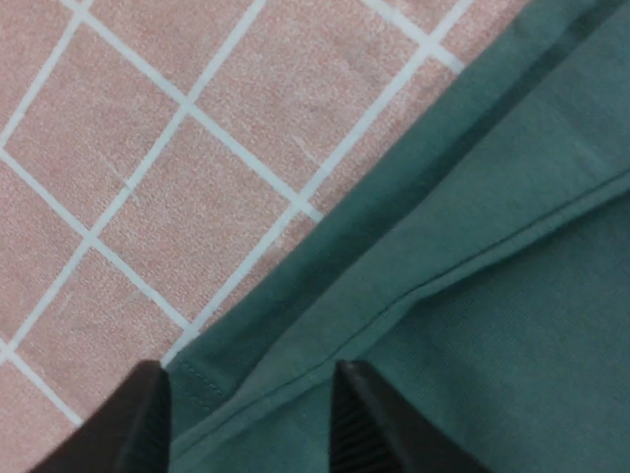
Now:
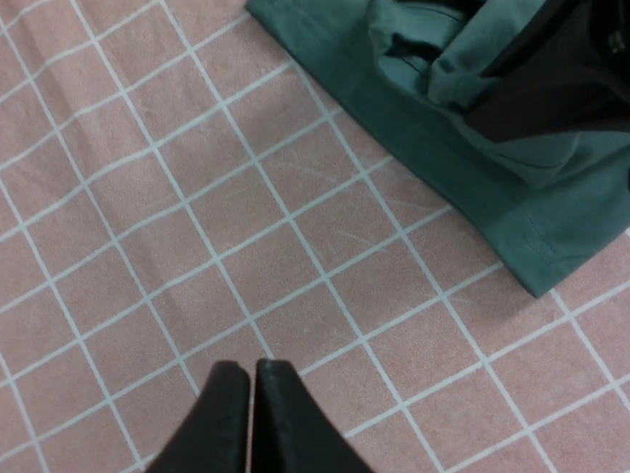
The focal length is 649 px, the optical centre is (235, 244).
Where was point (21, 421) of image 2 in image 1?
out of view
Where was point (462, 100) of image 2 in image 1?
moved
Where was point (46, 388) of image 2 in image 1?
out of view
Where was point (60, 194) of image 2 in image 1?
out of view
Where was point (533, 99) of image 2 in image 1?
out of view
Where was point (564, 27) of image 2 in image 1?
out of view
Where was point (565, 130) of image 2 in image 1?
out of view
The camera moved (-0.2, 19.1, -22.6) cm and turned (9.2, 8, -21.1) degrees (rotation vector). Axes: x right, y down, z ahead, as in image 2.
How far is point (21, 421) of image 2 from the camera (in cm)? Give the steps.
Match in image 1: out of view, so can't triangulate
Depth by eye ≈ 37.8 cm
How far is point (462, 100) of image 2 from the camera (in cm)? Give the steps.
Match in image 1: it moved, so can't triangulate
Depth by eye ≈ 29.9 cm
